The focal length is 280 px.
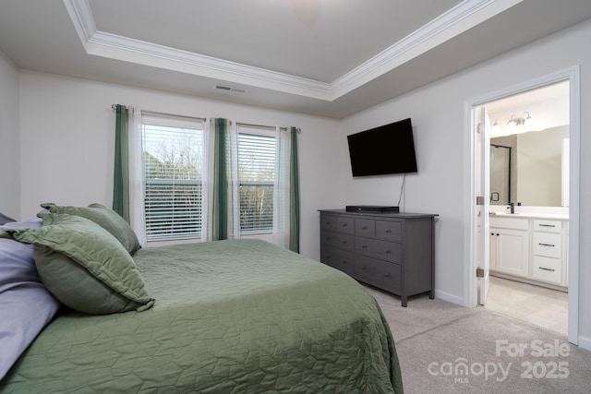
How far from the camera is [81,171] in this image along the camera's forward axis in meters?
2.96

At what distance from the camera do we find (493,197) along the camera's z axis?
172 inches

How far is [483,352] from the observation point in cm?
197

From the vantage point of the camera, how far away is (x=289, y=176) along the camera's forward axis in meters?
4.01

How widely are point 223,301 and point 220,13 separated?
2.22m

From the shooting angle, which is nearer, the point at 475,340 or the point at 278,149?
the point at 475,340

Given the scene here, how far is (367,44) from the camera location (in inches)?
108

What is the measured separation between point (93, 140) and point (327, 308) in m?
3.09

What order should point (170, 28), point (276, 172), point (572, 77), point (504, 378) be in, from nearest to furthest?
point (504, 378) < point (572, 77) < point (170, 28) < point (276, 172)

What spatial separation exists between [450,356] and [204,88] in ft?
11.2

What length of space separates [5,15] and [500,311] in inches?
184

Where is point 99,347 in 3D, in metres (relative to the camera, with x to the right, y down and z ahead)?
(-0.62, 0.47, 0.88)

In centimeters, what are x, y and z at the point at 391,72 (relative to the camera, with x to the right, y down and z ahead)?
(98, -127, 287)

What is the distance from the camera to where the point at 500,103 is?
160 inches

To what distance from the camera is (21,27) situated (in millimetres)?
2070

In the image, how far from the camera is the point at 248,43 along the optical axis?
271 centimetres

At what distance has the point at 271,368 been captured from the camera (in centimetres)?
104

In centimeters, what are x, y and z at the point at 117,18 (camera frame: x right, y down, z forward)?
(-146, -146, 231)

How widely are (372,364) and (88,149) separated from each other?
3.33m

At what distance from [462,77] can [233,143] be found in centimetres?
266

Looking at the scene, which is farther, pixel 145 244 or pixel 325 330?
pixel 145 244

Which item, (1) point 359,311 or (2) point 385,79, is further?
(2) point 385,79

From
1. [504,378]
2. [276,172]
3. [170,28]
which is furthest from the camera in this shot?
[276,172]
